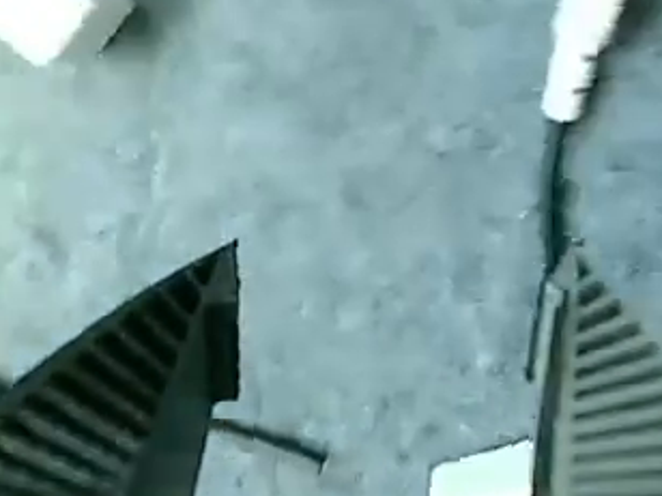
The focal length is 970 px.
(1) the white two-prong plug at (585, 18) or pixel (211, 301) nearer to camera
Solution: Pixel (211, 301).
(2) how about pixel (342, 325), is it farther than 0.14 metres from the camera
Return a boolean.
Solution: True
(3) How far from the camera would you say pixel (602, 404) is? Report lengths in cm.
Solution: 9.7 centimetres.
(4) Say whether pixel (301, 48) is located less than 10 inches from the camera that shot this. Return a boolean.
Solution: True
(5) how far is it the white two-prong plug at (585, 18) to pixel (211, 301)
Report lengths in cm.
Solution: 12.3 centimetres.
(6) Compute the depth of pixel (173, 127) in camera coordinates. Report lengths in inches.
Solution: 9.1 inches.
